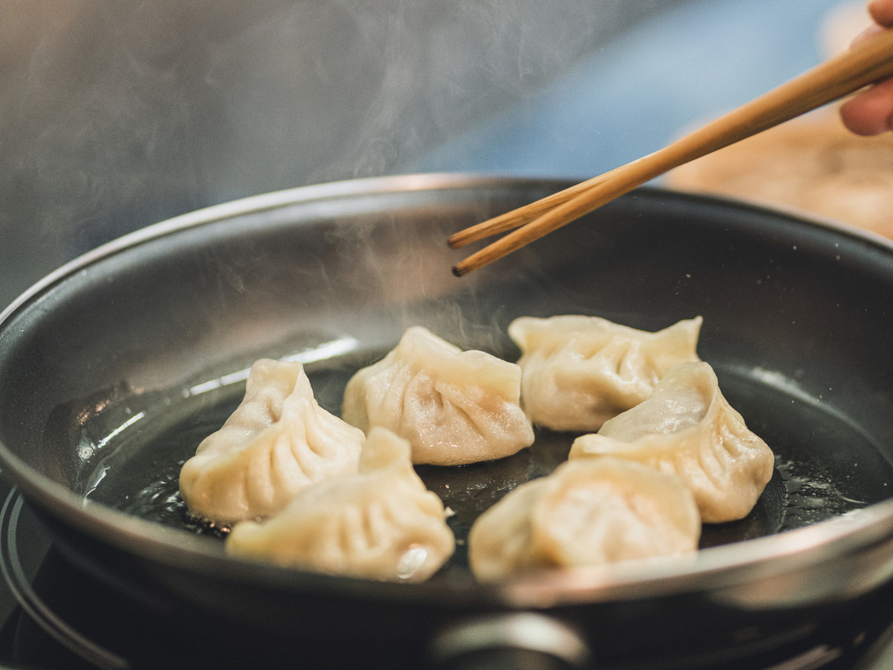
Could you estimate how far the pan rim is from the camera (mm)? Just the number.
300
